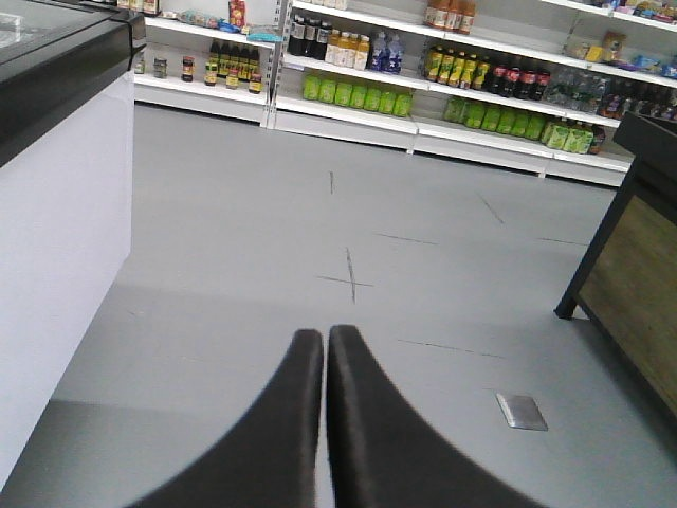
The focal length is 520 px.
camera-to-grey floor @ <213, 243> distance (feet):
6
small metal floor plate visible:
yep
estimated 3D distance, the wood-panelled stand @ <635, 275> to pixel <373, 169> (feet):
5
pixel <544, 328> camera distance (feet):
6
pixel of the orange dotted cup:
orange dotted cup not found
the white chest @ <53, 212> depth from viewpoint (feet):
2
